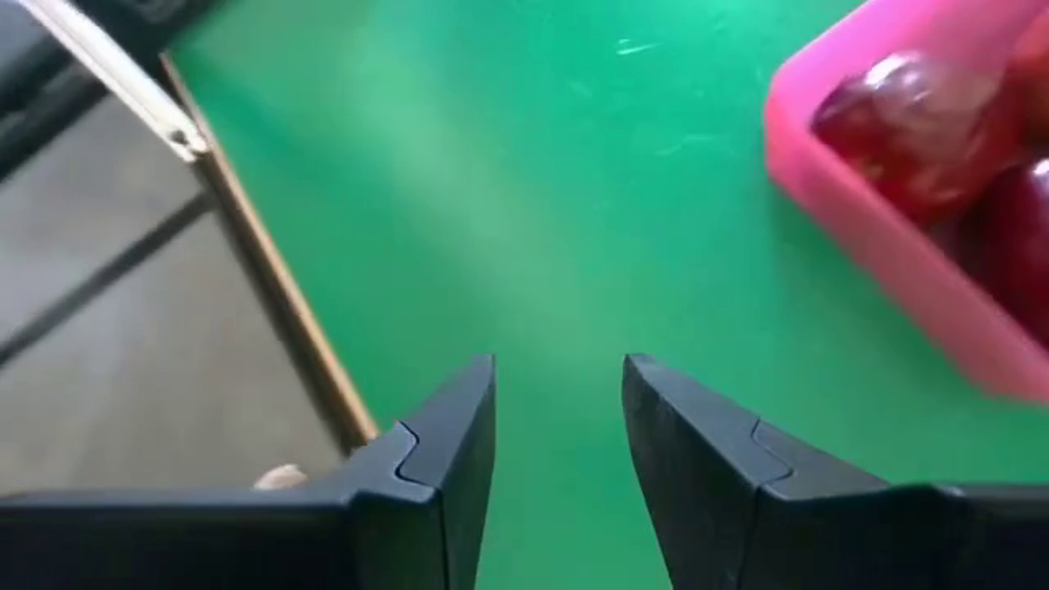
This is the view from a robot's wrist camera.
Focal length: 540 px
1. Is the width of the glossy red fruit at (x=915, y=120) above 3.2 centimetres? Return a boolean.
True
